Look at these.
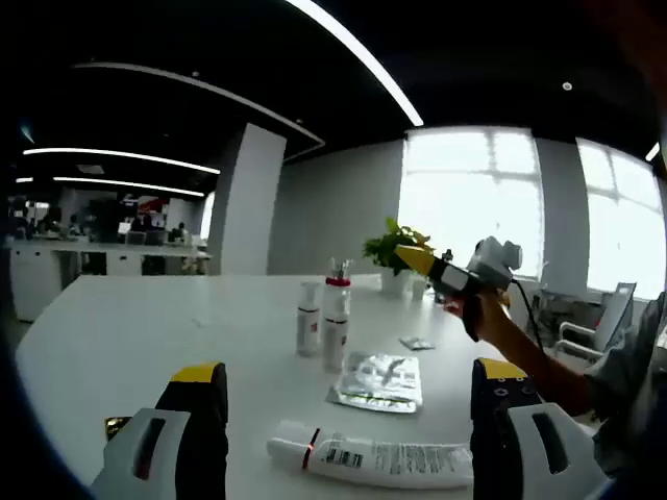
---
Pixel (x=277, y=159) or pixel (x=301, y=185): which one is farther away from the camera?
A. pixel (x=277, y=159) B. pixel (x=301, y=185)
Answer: B
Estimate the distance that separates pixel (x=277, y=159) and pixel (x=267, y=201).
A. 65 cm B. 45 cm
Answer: A
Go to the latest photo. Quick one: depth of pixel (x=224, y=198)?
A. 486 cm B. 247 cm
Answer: B
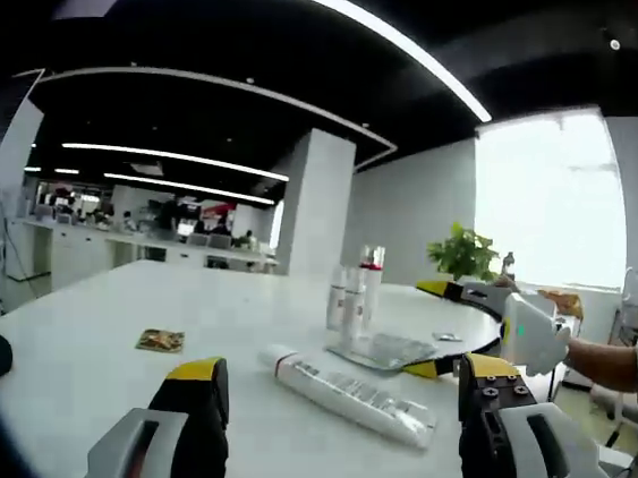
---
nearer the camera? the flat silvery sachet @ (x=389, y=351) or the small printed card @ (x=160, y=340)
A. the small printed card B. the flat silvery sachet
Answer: A
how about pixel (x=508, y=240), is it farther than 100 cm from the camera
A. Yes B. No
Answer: A
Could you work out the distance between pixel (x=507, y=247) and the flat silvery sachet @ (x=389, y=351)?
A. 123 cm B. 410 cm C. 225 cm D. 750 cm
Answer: C
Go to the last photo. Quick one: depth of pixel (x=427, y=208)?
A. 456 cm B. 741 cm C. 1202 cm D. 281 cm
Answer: D
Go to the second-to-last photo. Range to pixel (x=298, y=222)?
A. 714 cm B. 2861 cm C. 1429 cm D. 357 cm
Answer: D
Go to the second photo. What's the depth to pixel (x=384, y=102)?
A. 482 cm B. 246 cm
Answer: B
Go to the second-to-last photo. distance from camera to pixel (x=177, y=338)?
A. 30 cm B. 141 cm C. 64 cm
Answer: A
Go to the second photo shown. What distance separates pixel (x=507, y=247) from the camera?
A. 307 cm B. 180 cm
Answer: B
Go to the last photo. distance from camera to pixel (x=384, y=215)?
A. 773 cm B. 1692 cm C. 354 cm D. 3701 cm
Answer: C
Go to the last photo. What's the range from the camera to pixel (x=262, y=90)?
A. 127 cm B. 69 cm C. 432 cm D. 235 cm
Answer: D
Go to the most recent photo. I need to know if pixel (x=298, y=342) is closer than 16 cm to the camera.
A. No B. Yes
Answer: A
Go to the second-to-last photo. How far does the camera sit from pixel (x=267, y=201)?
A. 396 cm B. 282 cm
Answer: B
